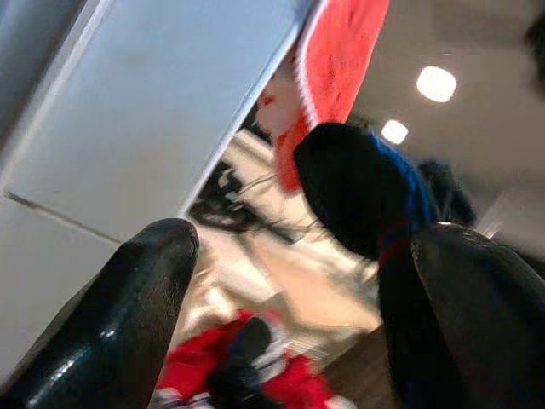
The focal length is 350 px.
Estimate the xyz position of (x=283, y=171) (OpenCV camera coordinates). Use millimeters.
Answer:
(11, -45, 465)

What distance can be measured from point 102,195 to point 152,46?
131mm

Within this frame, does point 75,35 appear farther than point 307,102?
No

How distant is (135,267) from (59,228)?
0.911 feet

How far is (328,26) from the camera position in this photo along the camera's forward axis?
338 millimetres

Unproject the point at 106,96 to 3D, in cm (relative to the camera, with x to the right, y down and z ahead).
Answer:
(-13.5, -8.7, 27.4)

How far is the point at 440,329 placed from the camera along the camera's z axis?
0.087 m

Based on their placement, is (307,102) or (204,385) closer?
(204,385)

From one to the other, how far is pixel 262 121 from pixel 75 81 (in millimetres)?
245

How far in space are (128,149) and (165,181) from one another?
0.041m

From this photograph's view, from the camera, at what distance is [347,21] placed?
1.172ft

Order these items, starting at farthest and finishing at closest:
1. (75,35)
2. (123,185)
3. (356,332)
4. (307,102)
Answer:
(356,332) > (307,102) > (123,185) > (75,35)

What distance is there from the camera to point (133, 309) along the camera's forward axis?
0.206 feet

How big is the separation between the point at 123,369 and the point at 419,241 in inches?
3.16

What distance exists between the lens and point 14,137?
0.841 ft

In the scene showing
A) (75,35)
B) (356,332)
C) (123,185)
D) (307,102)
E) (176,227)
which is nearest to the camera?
(176,227)

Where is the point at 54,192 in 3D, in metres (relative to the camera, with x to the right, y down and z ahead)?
(-0.183, -0.011, 0.285)

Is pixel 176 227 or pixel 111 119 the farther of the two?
pixel 111 119

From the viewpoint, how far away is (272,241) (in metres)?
0.975

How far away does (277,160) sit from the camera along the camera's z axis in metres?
0.480

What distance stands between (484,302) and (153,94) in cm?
28.2

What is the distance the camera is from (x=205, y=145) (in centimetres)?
31.6

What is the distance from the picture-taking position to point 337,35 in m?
0.356
